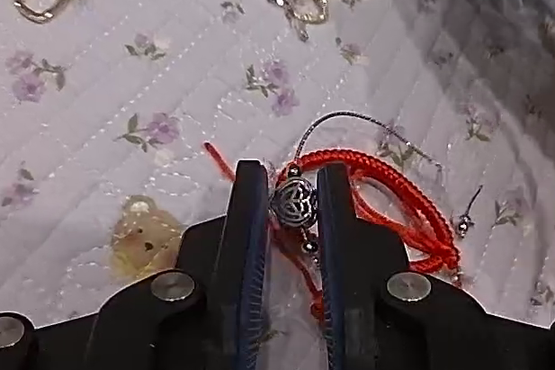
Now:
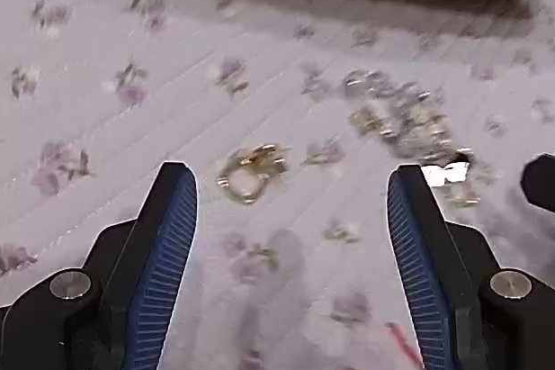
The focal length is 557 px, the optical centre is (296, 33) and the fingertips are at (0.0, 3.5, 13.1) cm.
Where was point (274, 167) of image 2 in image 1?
out of view
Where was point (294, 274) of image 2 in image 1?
[85, 91]
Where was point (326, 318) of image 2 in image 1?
[118, 139]
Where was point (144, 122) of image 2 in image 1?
out of view
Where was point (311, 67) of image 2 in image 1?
out of view
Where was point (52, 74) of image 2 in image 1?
out of view
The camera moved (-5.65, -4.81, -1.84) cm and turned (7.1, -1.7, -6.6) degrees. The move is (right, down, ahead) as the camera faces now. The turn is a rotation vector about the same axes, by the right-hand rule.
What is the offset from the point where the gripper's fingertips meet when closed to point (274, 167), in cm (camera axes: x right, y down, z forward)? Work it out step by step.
In image 1: out of view, so can't triangulate
Estimated depth ≈ 18.9 cm
Right of the camera = (x − centre x) × depth ÷ focal length = (274 − 296) × 18.9 ÷ 557 = -0.7 cm
Down from the camera = (y − centre y) × depth ÷ focal length = (167 − 33) × 18.9 ÷ 557 = 4.5 cm
Offset = (right, down, depth) − fingertips = (-0.7, 4.5, 18.9) − (0.0, 3.5, 13.1) = (-0.7, 1.0, 5.8) cm
Would the fingertips close on that exact spot? no
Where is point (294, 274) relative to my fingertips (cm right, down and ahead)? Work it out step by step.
In image 1: (85, 91)
Lens distortion: significant, but it mostly cancels in the depth
Without the rotation = (85, 91) rotated by (-7.1, 1.7, 6.6) degrees = (91, 137)
Disparity in x = 91 − 294 = -203 px
Pixels from centre = 91 − 296 = -205 px
Depth = (focal length × move right − pixels from centre × move ahead) ÷ disparity = (557 × (-5.65) − (-205) × (-1.84)) ÷ (-203) = (-3147.05 − 377.2) ÷ (-203) = -3524.25 ÷ (-203) = 17.4 cm
Right of the camera ≈ -0.1 cm
Down from the camera ≈ 8.0 cm
Offset = (right, down, depth) − fingertips = (-0.1, 8.0, 17.4) − (0.0, 3.5, 13.1) = (-0.1, 4.5, 4.3) cm
Would the fingertips close on that exact spot? no
